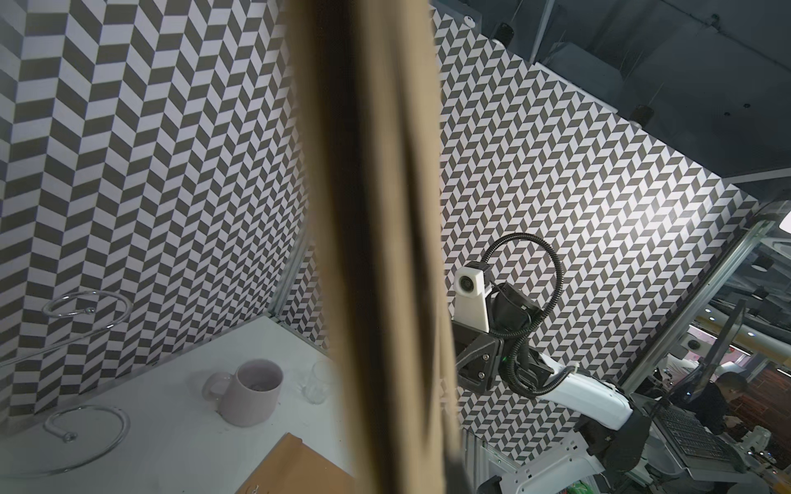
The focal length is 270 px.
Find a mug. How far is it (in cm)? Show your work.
Pixel: (248, 400)
Opposite edges: (237, 369), (256, 423)
Apparent size = sqrt((256 - 237)**2 + (423 - 369)**2) = 57 px
Physical size ~ 11.1 cm
Depth = focal length * physical size / apparent size = 270 * 11.1 / 57 = 52.6 cm
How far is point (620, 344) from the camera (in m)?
0.764
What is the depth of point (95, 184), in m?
0.360
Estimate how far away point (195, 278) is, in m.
0.575
